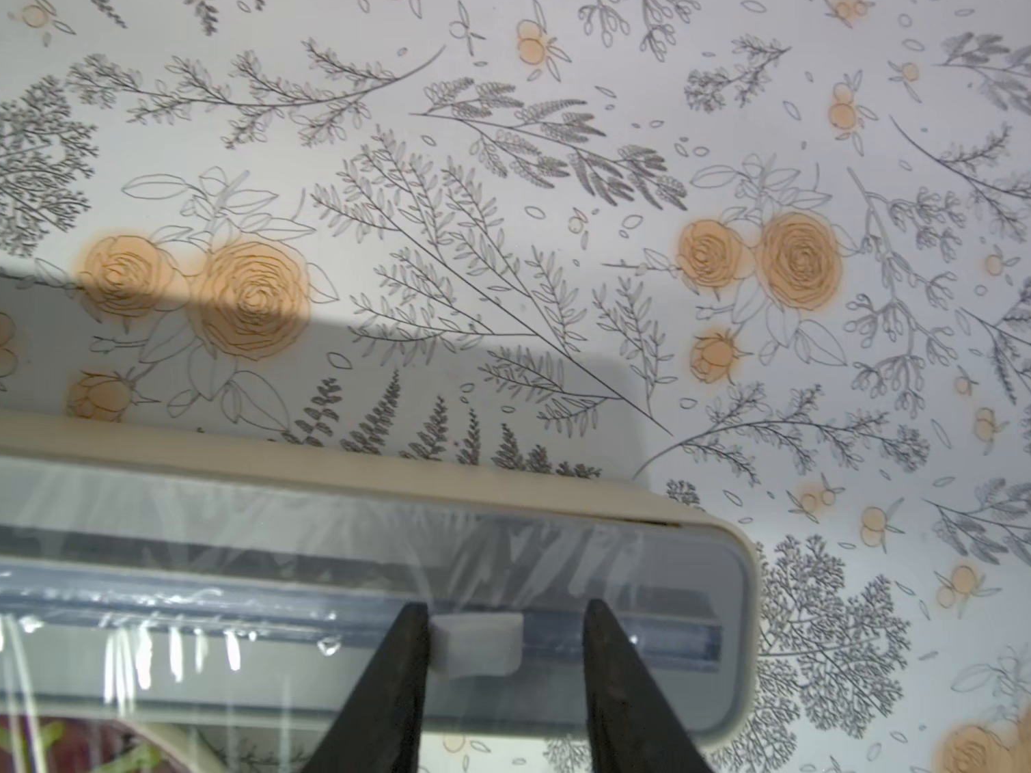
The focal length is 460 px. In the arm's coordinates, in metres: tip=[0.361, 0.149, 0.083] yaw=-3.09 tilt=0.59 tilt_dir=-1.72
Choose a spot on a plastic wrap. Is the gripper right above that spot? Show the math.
Plastic wrap: pixel (93, 603)
Where the gripper would land: (495, 607)
Error right in the image: about -0.085 m
Error up in the image: about 0.003 m
Image right, in the arm's axes = (cos(yaw), sin(yaw)) = (cos(-3.09), sin(-3.09)) = (-0.999, -0.052)
Image up, in the arm's axes = (-sin(yaw), cos(yaw)) = (0.052, -0.999)
Move = error right * image right + error up * image up = -0.085 * (-0.999, -0.052) + 0.003 * (0.052, -0.999) = (0.085, 0.001) m
New position = tip + move = (0.361, 0.149) + (0.085, 0.001) = (0.446, 0.150) m
Length of the move = sqrt(0.085^2 + 0.001^2) = 0.085 m
Lined up (within 0.02 m)? 0.085 >= 0.02, so no
